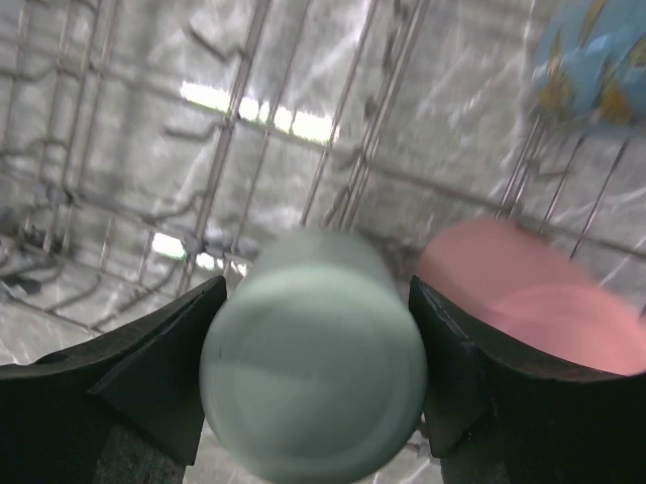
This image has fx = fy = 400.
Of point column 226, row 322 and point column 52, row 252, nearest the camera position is point column 226, row 322.
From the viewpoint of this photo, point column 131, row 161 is 29.8 cm away.
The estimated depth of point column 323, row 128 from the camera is 28.4 cm.
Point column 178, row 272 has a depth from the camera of 31.1 cm.
